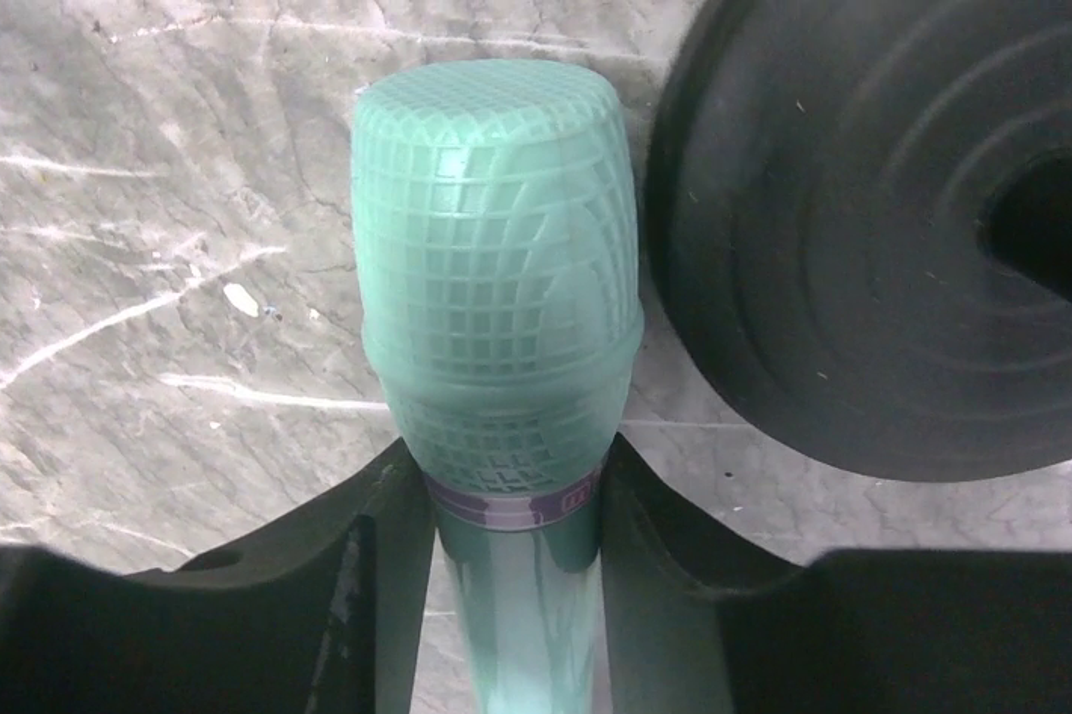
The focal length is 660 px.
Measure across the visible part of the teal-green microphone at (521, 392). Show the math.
Real size: about 4.1 cm
Edges: (387, 401), (628, 385)
Size in the image = sqrt((628 - 387)^2 + (401 - 385)^2) = 242 px
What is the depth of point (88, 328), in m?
0.144
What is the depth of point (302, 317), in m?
0.139
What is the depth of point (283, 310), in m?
0.139
